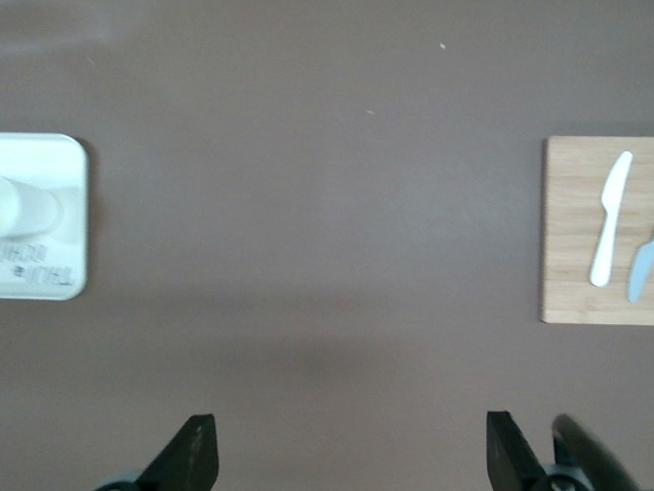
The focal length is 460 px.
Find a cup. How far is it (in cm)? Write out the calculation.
Position in the image: (30, 210)
Edges: (30, 186), (30, 233)
Size in pixels = 233 - 186 = 47 px
Actual size: about 5.9 cm
Distance from the camera = focal length * actual size / size in pixels = 460 * 5.9 / 47 = 57.7 cm
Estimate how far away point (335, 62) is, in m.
0.599
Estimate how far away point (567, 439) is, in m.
0.122
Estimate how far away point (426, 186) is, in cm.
59.9
